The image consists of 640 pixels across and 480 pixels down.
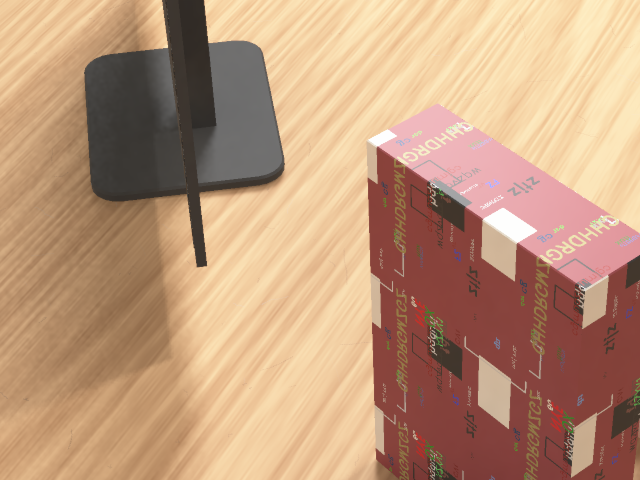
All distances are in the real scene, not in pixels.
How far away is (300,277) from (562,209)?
435 mm

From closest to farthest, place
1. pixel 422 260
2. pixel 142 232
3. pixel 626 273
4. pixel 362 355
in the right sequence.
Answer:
pixel 626 273
pixel 422 260
pixel 362 355
pixel 142 232

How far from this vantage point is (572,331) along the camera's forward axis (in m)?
0.988

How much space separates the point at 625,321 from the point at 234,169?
0.578 m

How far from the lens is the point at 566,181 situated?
150.1cm

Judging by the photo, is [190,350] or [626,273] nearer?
[626,273]

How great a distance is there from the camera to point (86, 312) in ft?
4.582

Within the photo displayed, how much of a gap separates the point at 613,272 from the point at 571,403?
9.4 centimetres

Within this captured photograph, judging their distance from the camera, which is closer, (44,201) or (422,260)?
(422,260)

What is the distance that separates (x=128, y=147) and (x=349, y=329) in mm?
304

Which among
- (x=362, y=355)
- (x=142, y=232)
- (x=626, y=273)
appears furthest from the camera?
(x=142, y=232)

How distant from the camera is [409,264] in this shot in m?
1.101

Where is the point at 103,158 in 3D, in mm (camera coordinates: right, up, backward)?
(-191, 72, -1536)

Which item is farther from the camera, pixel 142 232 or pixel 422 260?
pixel 142 232

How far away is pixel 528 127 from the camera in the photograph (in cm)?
156.2

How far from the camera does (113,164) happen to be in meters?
1.529

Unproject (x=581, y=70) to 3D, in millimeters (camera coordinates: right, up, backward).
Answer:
(244, 158, -1627)

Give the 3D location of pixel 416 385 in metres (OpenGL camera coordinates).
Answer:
(0.064, -0.097, -1.163)

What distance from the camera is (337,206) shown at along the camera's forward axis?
1.487m

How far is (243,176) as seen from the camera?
4.948ft

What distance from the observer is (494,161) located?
1.054 meters

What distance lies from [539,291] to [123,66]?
74.5 cm

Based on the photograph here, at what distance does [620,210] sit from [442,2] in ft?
1.179
